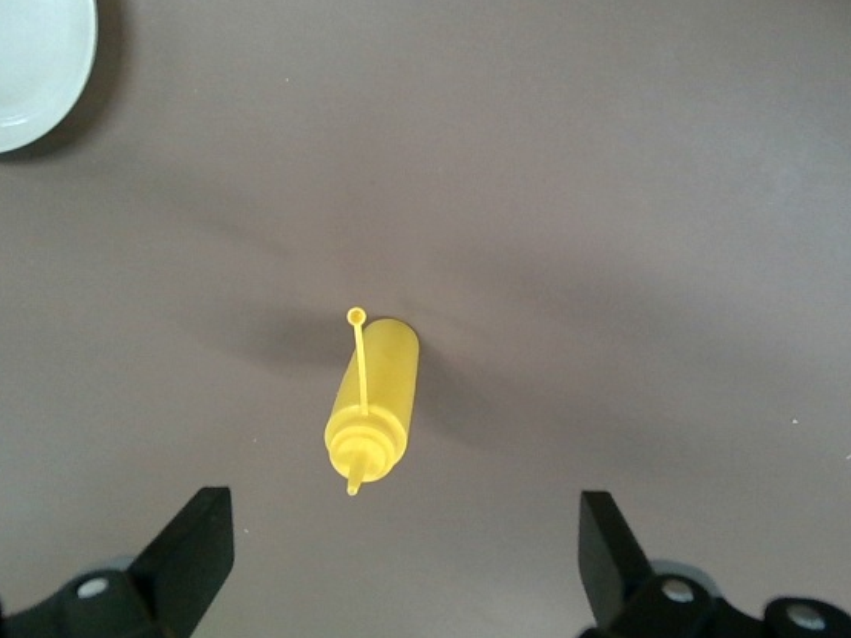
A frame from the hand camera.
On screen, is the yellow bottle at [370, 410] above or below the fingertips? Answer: above
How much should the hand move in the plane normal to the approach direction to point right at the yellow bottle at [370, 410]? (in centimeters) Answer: 3 cm left / 3 cm down
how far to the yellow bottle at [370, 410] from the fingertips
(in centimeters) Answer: roughly 18 cm
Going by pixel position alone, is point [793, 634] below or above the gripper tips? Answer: below
